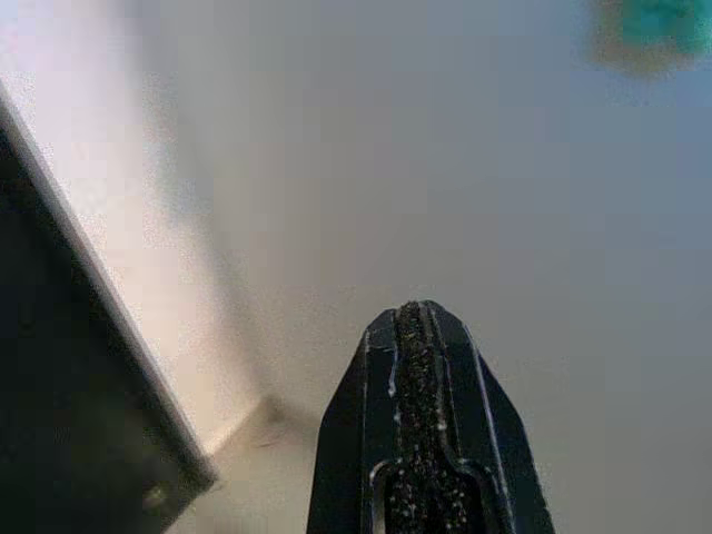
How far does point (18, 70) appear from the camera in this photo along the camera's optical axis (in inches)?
19.92

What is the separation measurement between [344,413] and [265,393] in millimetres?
1012

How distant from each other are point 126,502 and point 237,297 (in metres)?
0.42

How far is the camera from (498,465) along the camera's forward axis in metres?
0.06

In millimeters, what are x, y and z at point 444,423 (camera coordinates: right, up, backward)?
(13, -23, -69)

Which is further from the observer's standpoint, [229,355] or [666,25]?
[229,355]

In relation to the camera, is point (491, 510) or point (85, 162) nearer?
point (491, 510)

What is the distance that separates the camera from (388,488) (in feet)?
0.20

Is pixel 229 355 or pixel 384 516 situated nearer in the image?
pixel 384 516

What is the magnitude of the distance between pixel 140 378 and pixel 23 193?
364 millimetres

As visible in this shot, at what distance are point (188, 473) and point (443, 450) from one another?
1.01m

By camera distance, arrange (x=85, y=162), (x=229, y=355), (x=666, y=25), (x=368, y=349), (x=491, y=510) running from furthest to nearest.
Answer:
(x=229, y=355)
(x=85, y=162)
(x=666, y=25)
(x=368, y=349)
(x=491, y=510)

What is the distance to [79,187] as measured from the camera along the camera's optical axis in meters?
0.60

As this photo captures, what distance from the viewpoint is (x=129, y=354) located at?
2.438ft

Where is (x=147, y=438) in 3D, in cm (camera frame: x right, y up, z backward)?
(-38.7, -30.7, -81.8)

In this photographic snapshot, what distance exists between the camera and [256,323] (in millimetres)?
867

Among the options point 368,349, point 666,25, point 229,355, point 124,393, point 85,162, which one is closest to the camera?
point 368,349

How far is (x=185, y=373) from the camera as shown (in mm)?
856

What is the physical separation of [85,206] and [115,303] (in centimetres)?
16.2

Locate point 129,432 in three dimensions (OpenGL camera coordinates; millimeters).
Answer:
(-403, -284, -787)

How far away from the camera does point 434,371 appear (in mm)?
79

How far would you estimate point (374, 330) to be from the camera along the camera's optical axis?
0.303 ft

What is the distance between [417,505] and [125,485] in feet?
3.07
